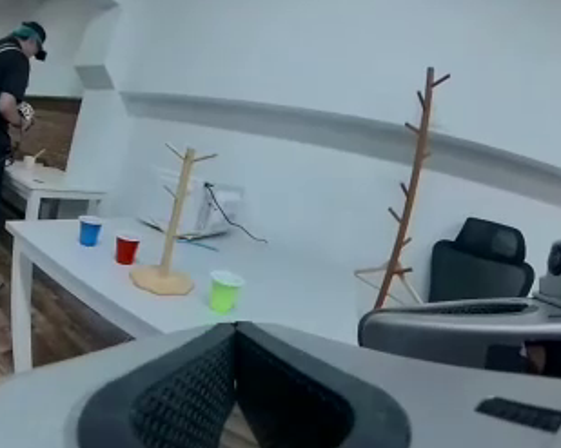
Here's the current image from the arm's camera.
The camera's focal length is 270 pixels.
<question>Say the depth of point (2, 15). I need it in m.</question>
<answer>approx. 2.17 meters</answer>
<question>How far back from the lens is point (235, 106)? I need it in m.</question>
<answer>approx. 1.54 meters</answer>
<question>Given the tree at (177, 218) and point (88, 379), return the one closer to the camera.</question>
<answer>point (88, 379)</answer>
